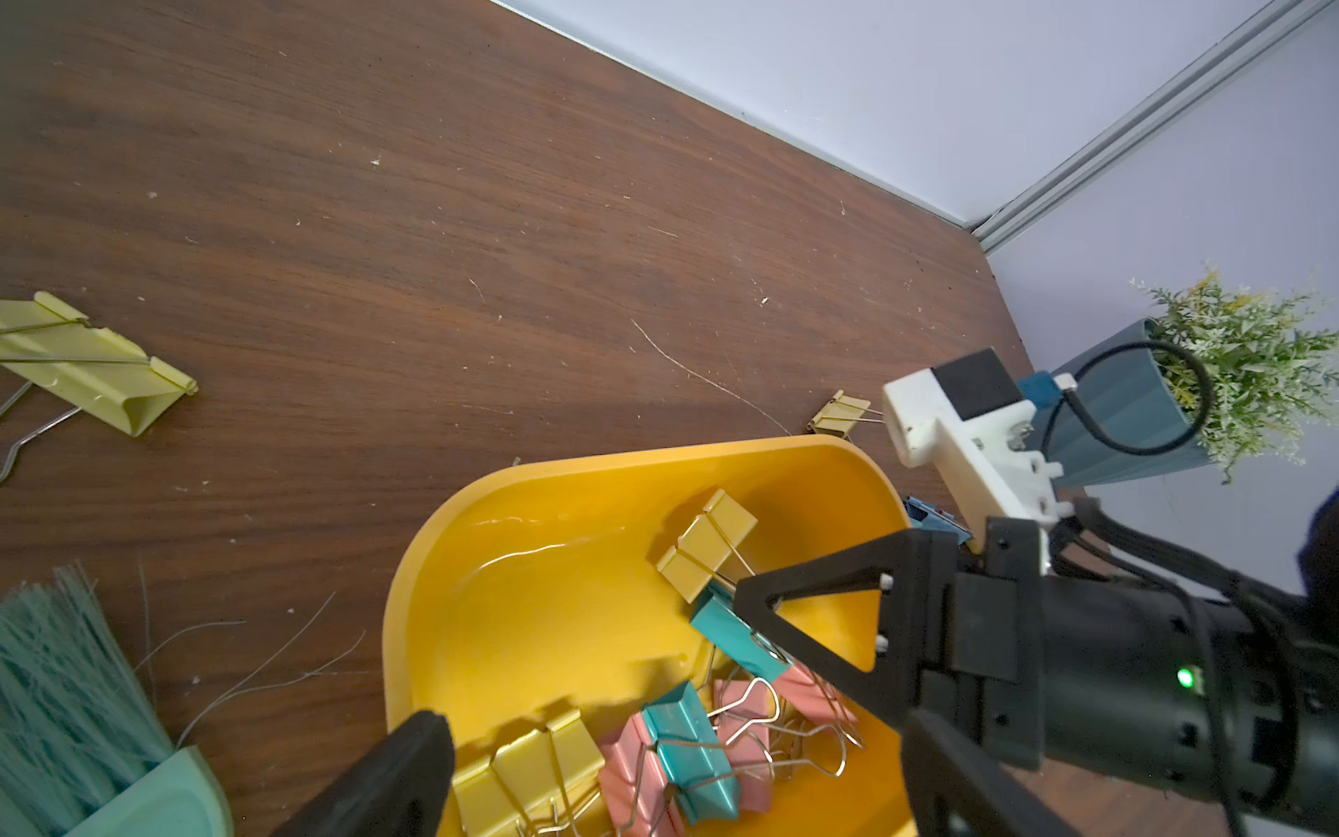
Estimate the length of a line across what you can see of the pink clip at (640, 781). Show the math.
Actual size ≈ 2.6 cm
Edge pixels: (603, 796), (664, 773)
Apparent size = √((664 - 603)² + (796 - 773)²) = 65 px
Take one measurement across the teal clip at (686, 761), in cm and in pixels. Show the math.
Actual size ≈ 2.5 cm
Edge pixels: (665, 771), (720, 746)
Apparent size = √((720 - 665)² + (771 - 746)²) = 60 px
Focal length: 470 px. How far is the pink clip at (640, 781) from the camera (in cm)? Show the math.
Depth = focal length · actual size / apparent size = 470 · 2.6 / 65 = 18.8 cm
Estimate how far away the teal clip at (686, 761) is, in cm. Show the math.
Depth = focal length · actual size / apparent size = 470 · 2.5 / 60 = 19.6 cm
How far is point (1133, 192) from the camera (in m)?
0.546
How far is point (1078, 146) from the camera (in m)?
0.562
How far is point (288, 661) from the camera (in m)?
0.168
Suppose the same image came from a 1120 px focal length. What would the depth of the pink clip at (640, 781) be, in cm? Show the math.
Depth = focal length · actual size / apparent size = 1120 · 2.6 / 65 = 44.8 cm
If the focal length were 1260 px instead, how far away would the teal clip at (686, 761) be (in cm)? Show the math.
Depth = focal length · actual size / apparent size = 1260 · 2.5 / 60 = 52.5 cm
